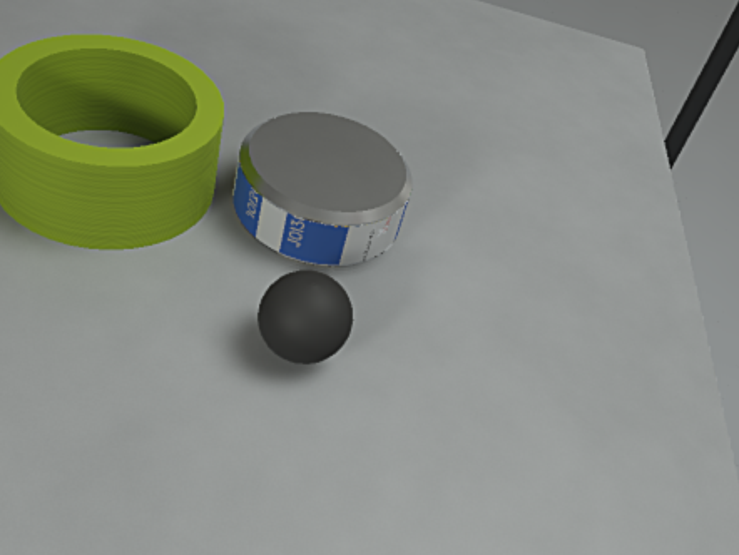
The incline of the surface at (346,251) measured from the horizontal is 90 deg.
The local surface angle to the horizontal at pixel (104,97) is 90 deg.
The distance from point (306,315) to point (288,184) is 81 mm.
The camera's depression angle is 43 deg.
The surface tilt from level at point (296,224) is 89 deg.
